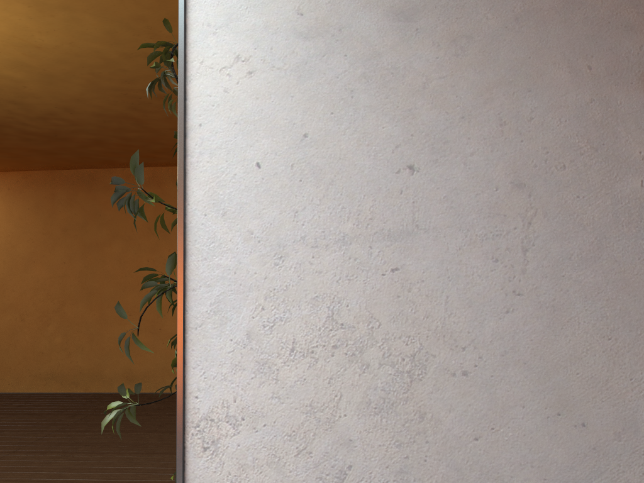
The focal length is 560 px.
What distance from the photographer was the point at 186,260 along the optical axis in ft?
5.19

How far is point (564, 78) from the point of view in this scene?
154 centimetres

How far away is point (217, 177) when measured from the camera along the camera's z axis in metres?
1.59

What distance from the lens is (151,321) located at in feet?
24.3

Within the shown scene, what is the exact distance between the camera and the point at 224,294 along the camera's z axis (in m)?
1.57

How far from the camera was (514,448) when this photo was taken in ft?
4.84

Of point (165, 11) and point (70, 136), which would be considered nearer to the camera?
point (165, 11)

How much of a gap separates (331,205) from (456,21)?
63cm

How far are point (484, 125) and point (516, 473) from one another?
94 centimetres

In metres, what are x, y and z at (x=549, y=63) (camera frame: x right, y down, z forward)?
(0.63, -0.49, 1.54)

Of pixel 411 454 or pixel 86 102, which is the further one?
pixel 86 102

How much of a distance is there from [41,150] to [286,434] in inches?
242

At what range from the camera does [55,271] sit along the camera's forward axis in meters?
7.55

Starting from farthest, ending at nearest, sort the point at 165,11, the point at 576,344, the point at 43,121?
1. the point at 43,121
2. the point at 165,11
3. the point at 576,344

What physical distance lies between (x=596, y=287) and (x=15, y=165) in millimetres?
7616

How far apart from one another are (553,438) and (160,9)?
2.98m

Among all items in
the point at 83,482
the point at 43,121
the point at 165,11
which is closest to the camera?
the point at 165,11

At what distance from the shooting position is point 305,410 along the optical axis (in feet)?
5.01

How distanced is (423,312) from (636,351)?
0.56m

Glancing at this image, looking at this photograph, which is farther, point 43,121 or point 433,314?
point 43,121

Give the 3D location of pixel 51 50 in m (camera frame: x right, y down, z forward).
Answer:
(-1.82, -1.29, 3.77)

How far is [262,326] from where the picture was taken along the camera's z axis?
5.09 feet

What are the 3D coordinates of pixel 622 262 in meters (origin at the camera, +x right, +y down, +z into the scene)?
(0.80, 0.06, 1.49)
